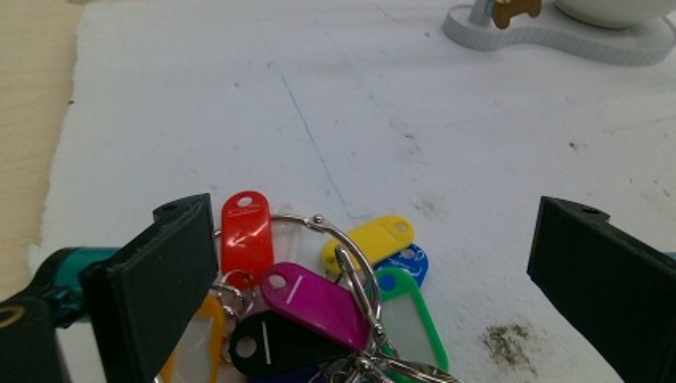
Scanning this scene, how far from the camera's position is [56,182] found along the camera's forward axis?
0.173 metres

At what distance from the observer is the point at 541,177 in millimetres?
212

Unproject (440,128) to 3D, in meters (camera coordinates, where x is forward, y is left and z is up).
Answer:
(0.231, -0.069, 0.042)

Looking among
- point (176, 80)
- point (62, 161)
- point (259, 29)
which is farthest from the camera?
point (259, 29)

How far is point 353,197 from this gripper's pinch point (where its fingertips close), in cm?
7.4

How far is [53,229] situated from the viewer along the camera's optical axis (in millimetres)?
158

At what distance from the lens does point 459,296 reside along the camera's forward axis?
158 millimetres

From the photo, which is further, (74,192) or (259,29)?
(259,29)

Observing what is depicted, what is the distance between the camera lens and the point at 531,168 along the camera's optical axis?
0.710 feet

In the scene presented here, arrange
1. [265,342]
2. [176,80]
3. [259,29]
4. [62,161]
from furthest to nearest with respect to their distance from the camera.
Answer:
[259,29], [176,80], [62,161], [265,342]

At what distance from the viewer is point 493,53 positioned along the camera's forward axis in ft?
0.994

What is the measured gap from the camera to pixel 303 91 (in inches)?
9.44

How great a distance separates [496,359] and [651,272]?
0.319 ft

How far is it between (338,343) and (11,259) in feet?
0.489

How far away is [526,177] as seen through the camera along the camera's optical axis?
21.1 cm

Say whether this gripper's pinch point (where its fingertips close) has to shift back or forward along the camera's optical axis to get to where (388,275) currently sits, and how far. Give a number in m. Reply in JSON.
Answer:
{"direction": "forward", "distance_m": 0.027}

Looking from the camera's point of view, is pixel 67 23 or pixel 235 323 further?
pixel 67 23

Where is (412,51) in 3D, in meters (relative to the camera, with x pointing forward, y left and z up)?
(0.289, -0.062, 0.117)

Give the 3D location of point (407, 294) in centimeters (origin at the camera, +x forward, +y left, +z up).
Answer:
(13.8, -2.8, -4.1)

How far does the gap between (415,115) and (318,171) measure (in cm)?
8.6

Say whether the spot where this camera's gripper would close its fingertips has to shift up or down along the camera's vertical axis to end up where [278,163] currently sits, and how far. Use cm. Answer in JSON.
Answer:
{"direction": "up", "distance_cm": 2.3}

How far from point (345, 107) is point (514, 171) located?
0.115 meters

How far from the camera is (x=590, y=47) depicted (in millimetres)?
310

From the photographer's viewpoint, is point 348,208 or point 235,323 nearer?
point 235,323

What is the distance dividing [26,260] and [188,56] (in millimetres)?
166

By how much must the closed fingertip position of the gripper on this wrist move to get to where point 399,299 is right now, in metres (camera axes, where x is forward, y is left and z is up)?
(0.024, -0.015, -0.035)

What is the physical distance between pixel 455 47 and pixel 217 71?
0.201 meters
